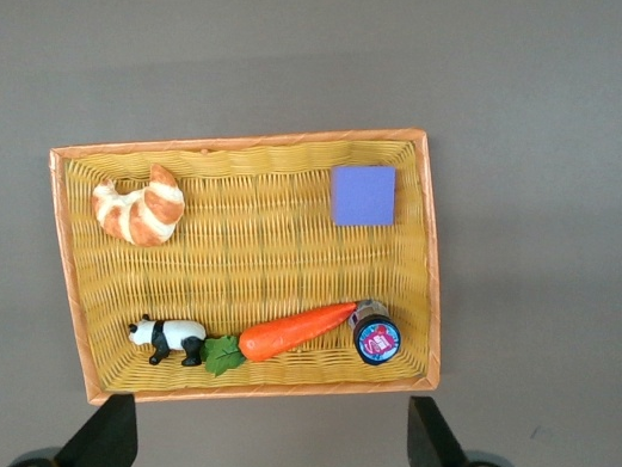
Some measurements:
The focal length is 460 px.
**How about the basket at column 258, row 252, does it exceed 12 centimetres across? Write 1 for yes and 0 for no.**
1

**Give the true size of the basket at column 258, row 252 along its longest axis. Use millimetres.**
Roughly 397 millimetres

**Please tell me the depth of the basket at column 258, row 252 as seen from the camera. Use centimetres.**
Roughly 55.0 centimetres

